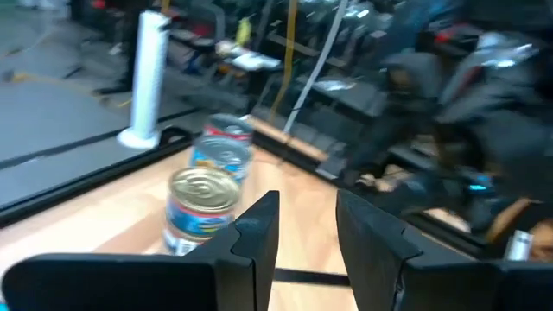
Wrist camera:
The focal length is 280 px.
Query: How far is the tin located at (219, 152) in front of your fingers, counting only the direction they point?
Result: Approximately 28.5 cm.
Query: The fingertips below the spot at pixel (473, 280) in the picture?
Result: No.
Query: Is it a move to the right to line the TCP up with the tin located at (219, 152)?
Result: No.
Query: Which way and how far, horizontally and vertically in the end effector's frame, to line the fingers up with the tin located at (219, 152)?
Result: Left: 9.6 cm, down: 7.4 cm.
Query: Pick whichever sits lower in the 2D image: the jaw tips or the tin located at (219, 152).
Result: The jaw tips.
